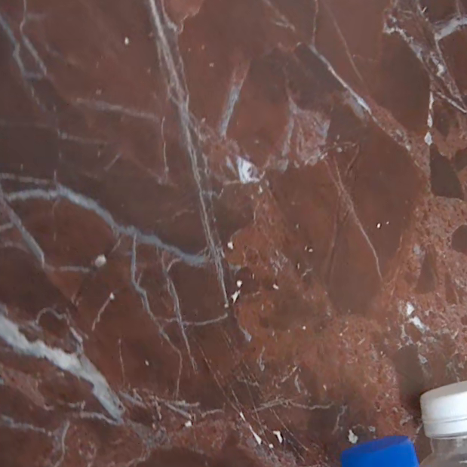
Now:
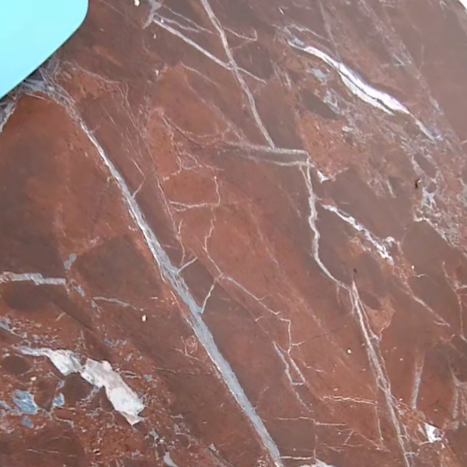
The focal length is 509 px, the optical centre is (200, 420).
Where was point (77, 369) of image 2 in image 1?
out of view
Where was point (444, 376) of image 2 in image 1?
[276, 98]
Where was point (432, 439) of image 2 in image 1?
[246, 179]
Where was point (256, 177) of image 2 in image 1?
out of view
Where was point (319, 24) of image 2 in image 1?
out of view
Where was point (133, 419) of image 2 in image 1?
out of view
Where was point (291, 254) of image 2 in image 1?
out of view
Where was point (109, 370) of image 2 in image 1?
out of view
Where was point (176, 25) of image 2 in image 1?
out of view
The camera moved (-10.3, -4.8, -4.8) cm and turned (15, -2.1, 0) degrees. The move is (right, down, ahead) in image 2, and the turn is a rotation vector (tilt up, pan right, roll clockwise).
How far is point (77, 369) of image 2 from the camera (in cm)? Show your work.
Same point in image 1: out of view, so can't triangulate
Depth ~ 21.4 cm
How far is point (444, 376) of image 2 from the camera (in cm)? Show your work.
Same point in image 1: (276, 98)
Lens distortion: small, but non-square pixels can throw off triangulation
Depth ~ 30.5 cm
